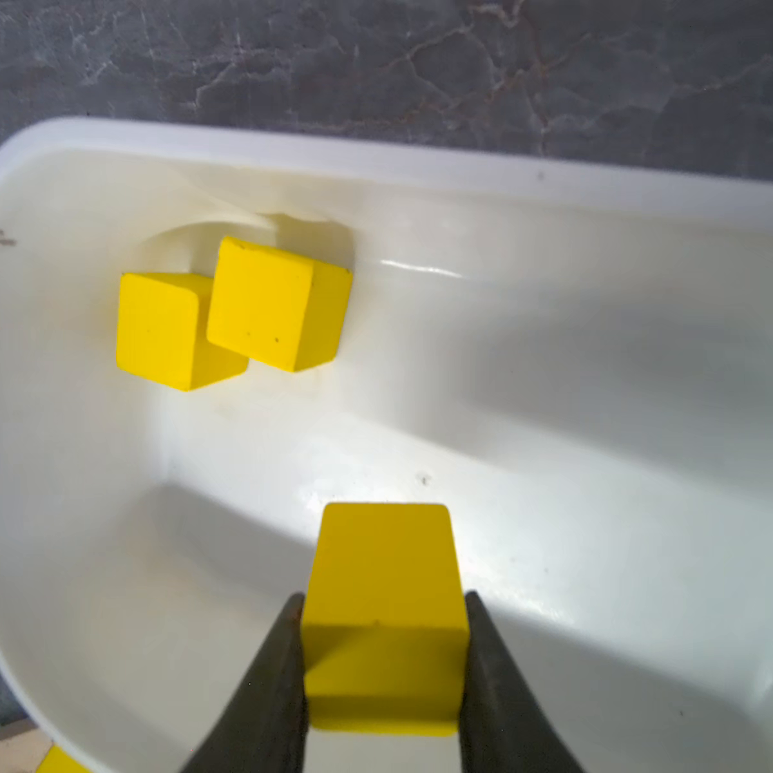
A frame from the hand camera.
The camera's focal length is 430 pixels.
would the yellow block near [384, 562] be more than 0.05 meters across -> No
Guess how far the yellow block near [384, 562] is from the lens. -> About 8.9 centimeters
